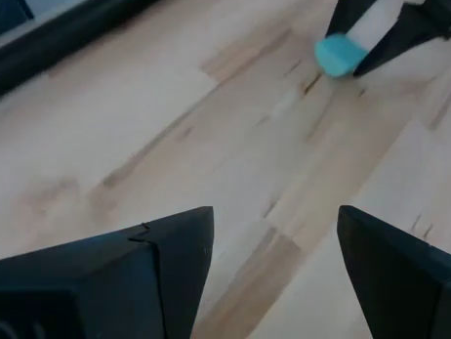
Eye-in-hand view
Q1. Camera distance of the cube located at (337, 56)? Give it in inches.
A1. 9.7 in

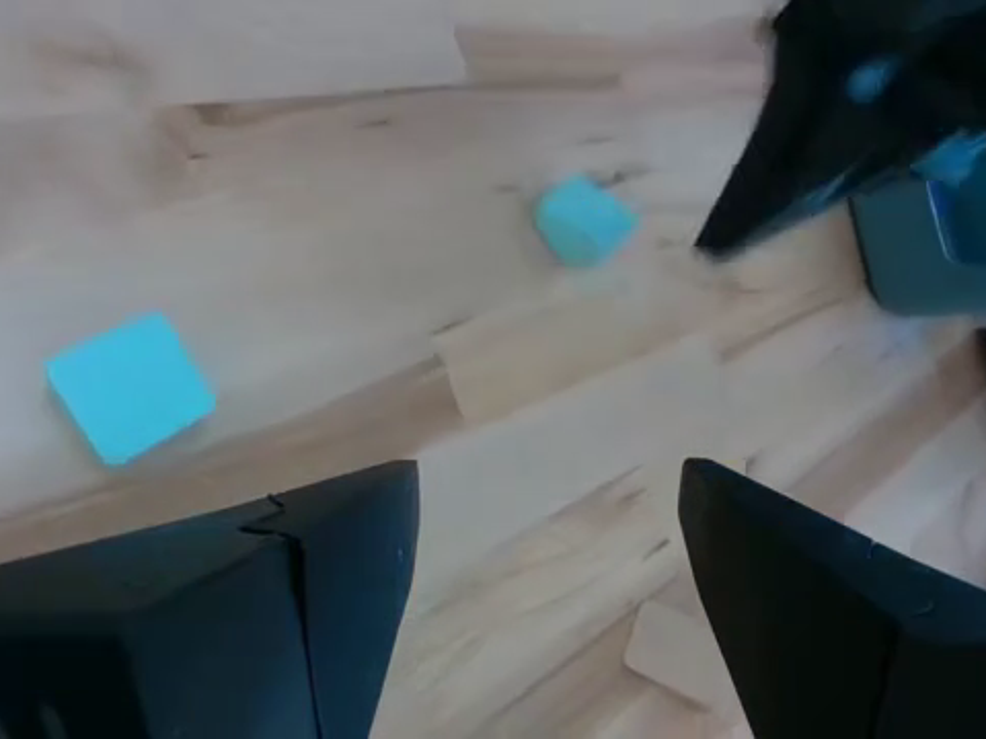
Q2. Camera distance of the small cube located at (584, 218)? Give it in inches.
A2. 11.4 in

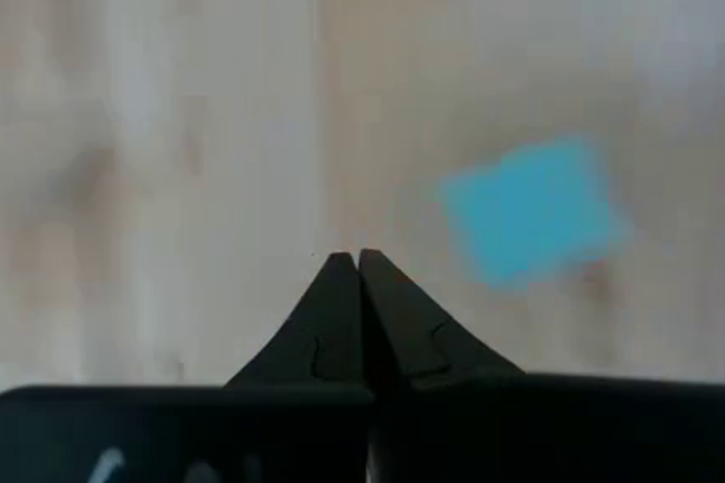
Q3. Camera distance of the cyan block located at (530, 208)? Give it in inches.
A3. 6.2 in

